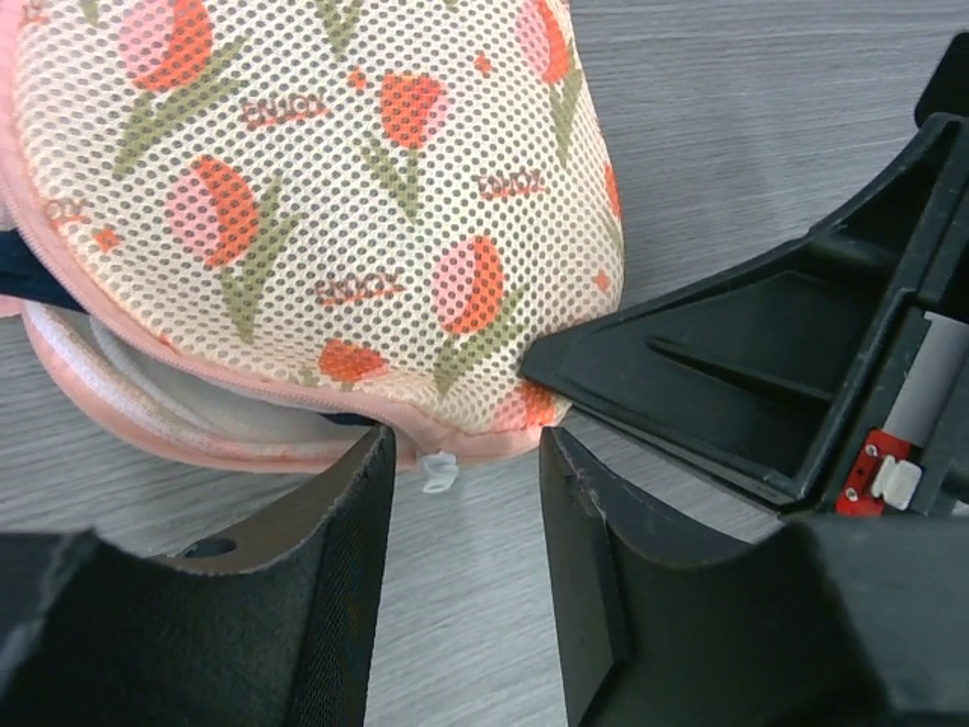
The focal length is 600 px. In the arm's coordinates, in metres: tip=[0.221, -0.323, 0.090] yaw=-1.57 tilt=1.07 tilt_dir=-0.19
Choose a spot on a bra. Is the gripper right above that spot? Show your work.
Bra: at (23, 273)
Going straight down, the gripper lands at: (452, 442)
Gap right in the image ≈ -0.105 m
Gap up in the image ≈ 0.039 m
Image right, in the arm's axes = (cos(yaw), sin(yaw)) = (cos(-1.57), sin(-1.57)) = (0.001, -1.000)
Image up, in the arm's axes = (-sin(yaw), cos(yaw)) = (1.000, 0.001)
Move = gap right × image right + gap up × image up = -0.105 × (0.001, -1.000) + 0.039 × (1.000, 0.001) = (0.039, 0.105) m
Target = tip + move = (0.221, -0.323) + (0.039, 0.105) = (0.260, -0.218) m
Length of the move = √(0.039² + 0.105²) = 0.112 m
Lined up (within 0.02 m)? 0.112 ≥ 0.02, so no
